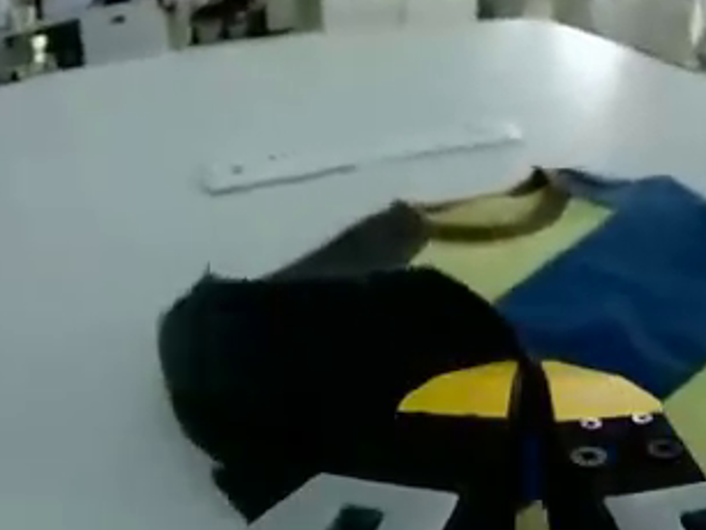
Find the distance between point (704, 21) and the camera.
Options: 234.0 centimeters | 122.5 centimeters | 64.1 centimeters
234.0 centimeters
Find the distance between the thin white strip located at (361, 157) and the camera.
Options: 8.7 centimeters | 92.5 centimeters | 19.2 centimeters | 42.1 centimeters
42.1 centimeters
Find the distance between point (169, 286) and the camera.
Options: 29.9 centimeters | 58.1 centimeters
29.9 centimeters
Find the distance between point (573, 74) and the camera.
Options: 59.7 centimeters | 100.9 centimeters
59.7 centimeters
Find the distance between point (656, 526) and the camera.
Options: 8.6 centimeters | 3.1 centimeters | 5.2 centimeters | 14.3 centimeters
5.2 centimeters
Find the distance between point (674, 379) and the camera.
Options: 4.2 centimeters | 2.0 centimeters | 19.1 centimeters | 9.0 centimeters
19.1 centimeters
